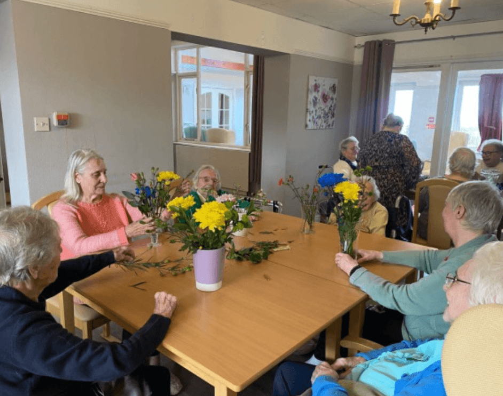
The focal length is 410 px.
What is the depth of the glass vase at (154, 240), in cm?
211.7
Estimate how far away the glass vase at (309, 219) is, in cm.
238.7
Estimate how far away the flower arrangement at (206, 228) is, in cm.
148.7
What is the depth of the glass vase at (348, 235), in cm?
187.8
